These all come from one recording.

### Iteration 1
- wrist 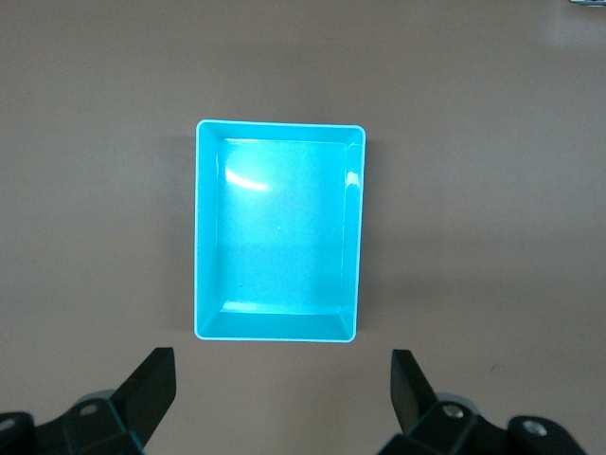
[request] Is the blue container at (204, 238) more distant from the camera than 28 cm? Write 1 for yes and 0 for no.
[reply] 1

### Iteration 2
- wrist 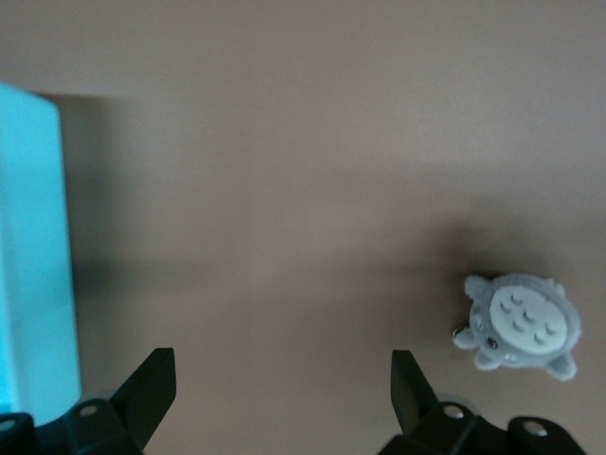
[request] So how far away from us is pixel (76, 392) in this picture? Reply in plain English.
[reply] The camera is separated from pixel (76, 392) by 35.3 cm.

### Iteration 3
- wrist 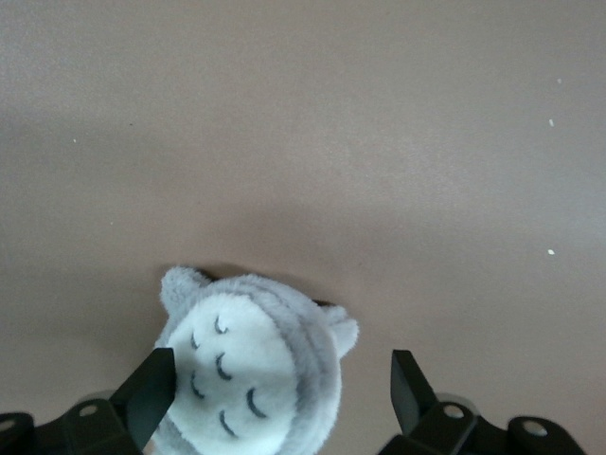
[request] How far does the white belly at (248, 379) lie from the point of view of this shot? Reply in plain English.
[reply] In this image, the depth of the white belly at (248, 379) is roughly 13.9 cm.
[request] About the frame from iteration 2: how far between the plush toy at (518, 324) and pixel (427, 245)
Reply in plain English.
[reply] A string stretched from the plush toy at (518, 324) to pixel (427, 245) would measure 11.1 cm.
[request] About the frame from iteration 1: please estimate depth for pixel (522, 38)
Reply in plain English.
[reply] Pixel (522, 38) lies at roughly 62.4 cm from the camera.

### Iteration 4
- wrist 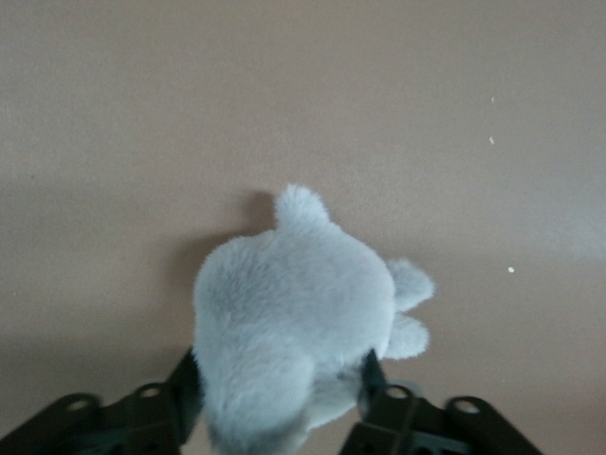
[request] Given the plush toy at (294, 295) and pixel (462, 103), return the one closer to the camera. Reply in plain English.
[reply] Measured from the camera, the closer of the plush toy at (294, 295) and pixel (462, 103) is the plush toy at (294, 295).
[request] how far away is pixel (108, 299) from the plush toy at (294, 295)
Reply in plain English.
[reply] A string stretched from the plush toy at (294, 295) to pixel (108, 299) would measure 8.7 cm.
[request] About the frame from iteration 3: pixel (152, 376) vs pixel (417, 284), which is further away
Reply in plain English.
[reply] Between pixel (152, 376) and pixel (417, 284), the more distant from the lens is pixel (417, 284).
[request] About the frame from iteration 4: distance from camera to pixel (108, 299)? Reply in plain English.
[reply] The estimated depth of pixel (108, 299) from the camera is 15.8 cm.

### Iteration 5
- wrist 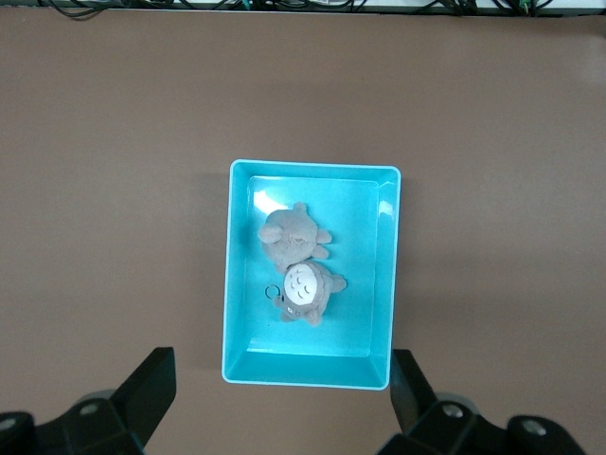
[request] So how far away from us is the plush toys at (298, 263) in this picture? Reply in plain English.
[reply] The distance from the camera to the plush toys at (298, 263) comes out to 56.4 cm.
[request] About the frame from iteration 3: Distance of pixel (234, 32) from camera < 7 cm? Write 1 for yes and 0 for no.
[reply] 0
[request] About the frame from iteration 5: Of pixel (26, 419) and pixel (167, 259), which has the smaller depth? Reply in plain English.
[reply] For pixel (26, 419) versus pixel (167, 259), closer to the camera is pixel (26, 419).
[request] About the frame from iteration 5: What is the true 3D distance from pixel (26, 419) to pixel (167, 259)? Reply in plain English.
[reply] From pixel (26, 419) to pixel (167, 259) it is 54.1 cm.
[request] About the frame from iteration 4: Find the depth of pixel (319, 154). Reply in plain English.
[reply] The estimated depth of pixel (319, 154) from the camera is 18.5 cm.
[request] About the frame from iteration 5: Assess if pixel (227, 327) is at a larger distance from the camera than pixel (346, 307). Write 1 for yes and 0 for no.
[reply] 0
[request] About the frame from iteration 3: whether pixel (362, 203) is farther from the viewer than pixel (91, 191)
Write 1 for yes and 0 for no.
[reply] 1
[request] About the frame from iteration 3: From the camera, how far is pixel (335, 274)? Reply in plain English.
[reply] Pixel (335, 274) is at a depth of 20.9 cm.
